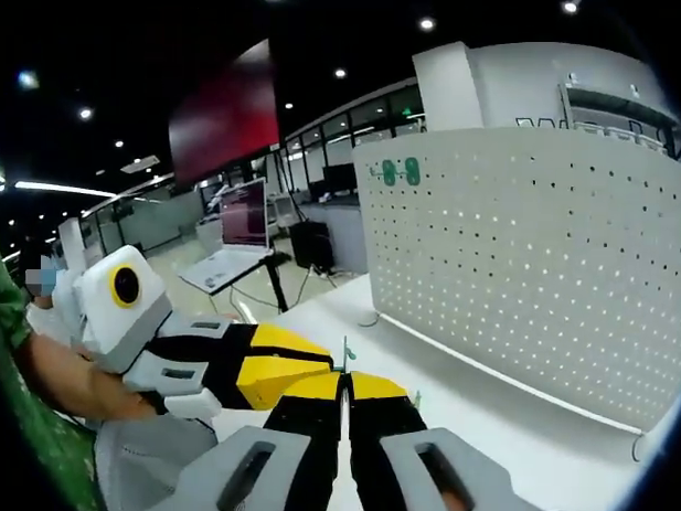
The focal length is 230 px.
Operator: Figure out the depth difference between point 488,302 and the closer point 277,412
Robot: 217 millimeters
Operator: Figure out the depth difference between point 424,140 and the closer point 497,129
Robot: 91 millimeters
Operator: Figure out the depth difference between point 252,313 and the closer point 253,378
Robot: 2124 millimeters
